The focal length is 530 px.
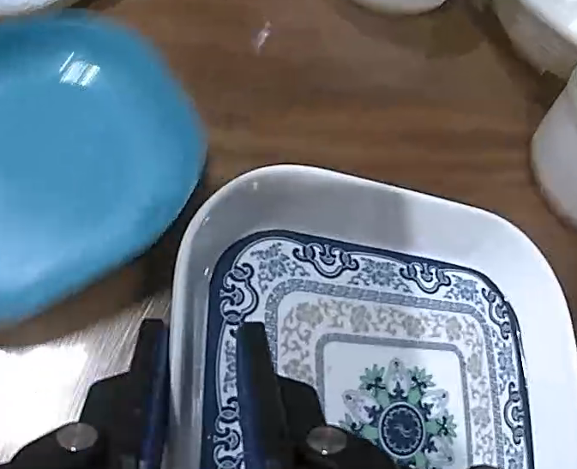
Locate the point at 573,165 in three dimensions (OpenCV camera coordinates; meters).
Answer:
(0.141, -0.031, 0.229)

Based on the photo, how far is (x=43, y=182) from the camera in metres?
0.182

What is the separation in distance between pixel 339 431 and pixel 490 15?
341 millimetres

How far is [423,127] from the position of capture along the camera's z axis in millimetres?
258

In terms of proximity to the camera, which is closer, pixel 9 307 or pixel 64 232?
pixel 9 307

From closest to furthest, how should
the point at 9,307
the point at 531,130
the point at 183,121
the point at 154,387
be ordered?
the point at 154,387, the point at 9,307, the point at 183,121, the point at 531,130

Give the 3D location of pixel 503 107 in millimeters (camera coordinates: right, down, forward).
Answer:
(128, -72, 284)

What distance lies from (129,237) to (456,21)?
0.850ft

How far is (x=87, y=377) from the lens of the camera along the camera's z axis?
0.538 ft

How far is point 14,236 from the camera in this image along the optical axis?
0.172 m

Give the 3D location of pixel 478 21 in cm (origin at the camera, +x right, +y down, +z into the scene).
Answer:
(13.5, -14.2, 32.5)

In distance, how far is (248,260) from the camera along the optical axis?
14.8 centimetres

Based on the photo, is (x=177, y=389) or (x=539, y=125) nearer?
(x=177, y=389)

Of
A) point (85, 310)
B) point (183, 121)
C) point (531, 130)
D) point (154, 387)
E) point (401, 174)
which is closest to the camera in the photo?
point (154, 387)

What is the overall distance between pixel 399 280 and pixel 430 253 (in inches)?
0.70

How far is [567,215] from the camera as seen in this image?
0.246 m

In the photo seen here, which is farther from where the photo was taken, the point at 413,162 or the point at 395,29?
the point at 395,29

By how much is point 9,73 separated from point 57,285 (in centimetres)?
10.7

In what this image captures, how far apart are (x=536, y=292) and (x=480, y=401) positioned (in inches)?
1.86

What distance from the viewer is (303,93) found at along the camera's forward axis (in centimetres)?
24.9

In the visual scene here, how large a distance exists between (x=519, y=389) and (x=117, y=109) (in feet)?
0.626

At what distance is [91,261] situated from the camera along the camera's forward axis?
0.172 m

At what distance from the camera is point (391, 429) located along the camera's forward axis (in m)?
0.144
